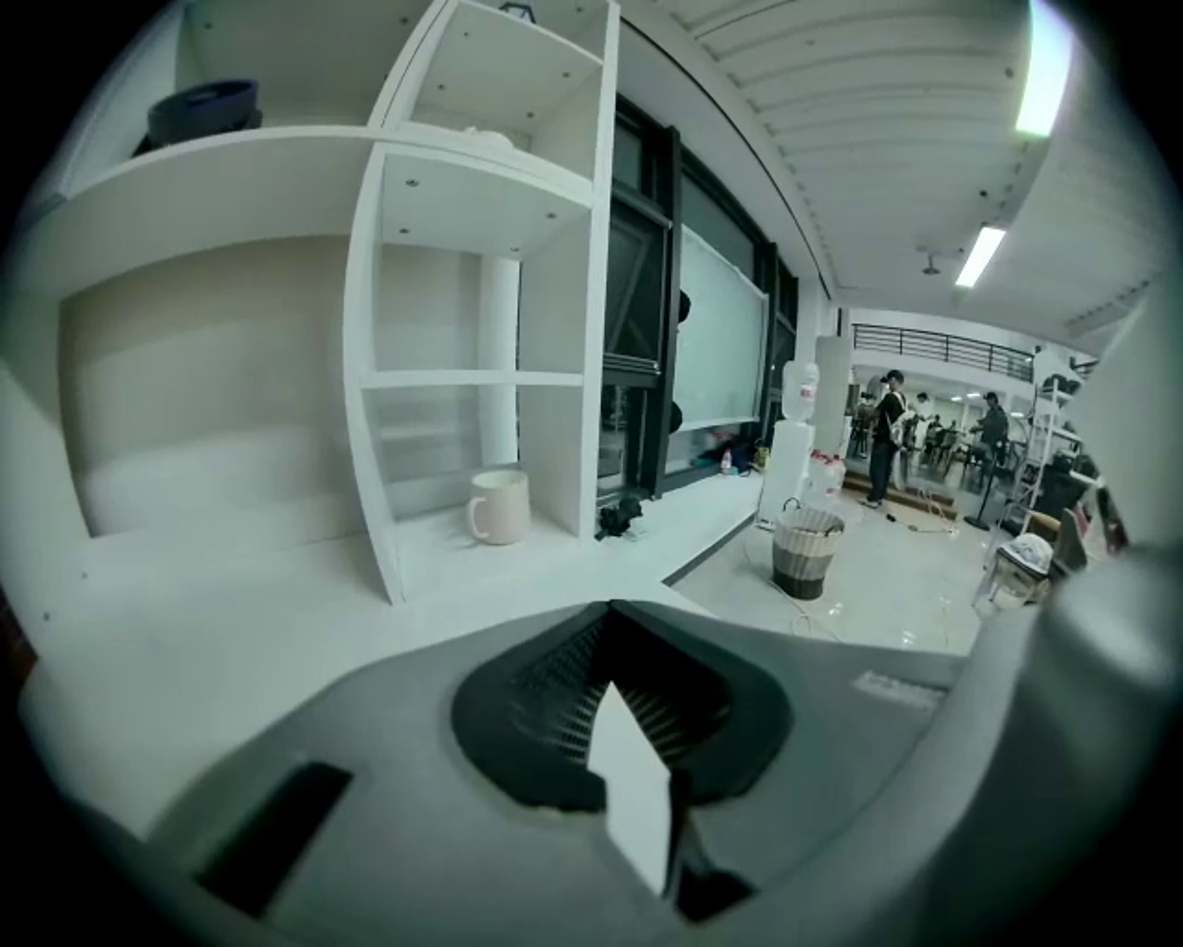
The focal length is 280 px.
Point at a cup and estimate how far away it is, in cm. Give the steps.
Location: (500, 504)
Endpoints: (468, 506), (529, 506)
Size in the image = 529 - 468 = 61 px
Actual size ≈ 8.7 cm
Distance = focal length * actual size / size in the image = 280 * 8.7 / 61 = 39.9 cm
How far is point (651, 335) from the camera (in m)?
1.338
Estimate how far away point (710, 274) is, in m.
1.614
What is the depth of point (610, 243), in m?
1.112
